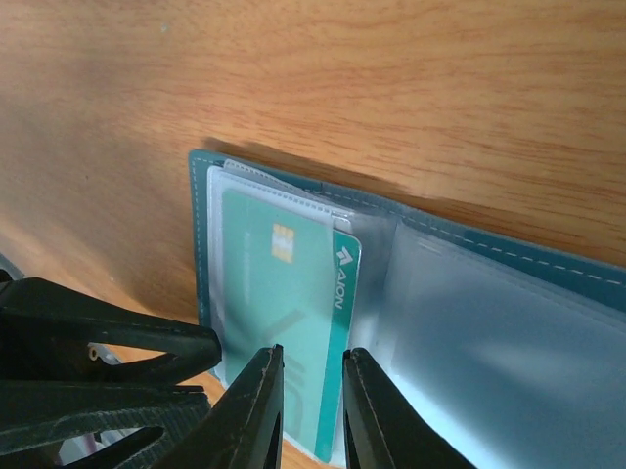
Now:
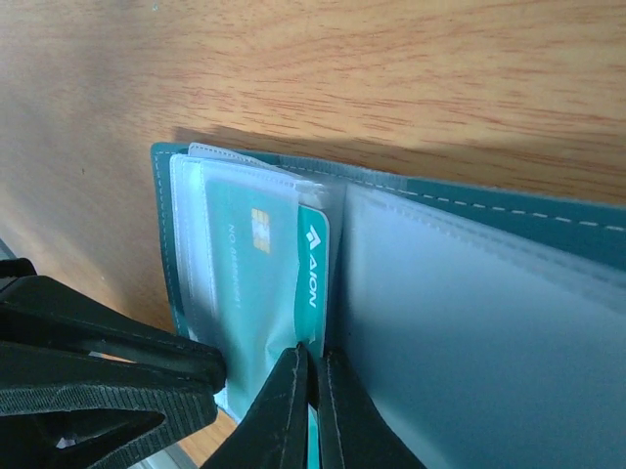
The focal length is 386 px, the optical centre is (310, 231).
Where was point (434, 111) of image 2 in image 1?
[437, 137]
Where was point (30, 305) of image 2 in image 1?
moved
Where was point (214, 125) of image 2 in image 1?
[229, 140]
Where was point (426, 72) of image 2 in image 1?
[429, 104]
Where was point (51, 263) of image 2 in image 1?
[51, 264]
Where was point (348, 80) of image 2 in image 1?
[359, 107]
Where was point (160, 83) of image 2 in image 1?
[171, 99]
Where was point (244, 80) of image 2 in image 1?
[258, 101]
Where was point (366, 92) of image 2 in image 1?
[376, 117]
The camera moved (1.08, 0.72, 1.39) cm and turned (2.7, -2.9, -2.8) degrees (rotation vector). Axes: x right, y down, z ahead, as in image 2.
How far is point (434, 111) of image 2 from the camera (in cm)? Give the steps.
In image 1: (437, 137)
Lens distortion: small
Without the rotation = (437, 137) rotated by (-2.7, 2.9, 2.8) degrees = (462, 161)
Disparity in y = 161 - 111 = 50 px
Pixels from centre = 161 - 231 = -70 px
Depth = (focal length * move down - pixels from centre * move ahead) / disparity = (386 * 0.72 - (-70) * 1.39) / 50 = (277.92 - (-97.3)) / 50 = 375.22 / 50 = 7.5 cm
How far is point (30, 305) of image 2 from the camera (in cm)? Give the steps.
In image 1: it moved, so can't triangulate
Depth ≈ 12.7 cm
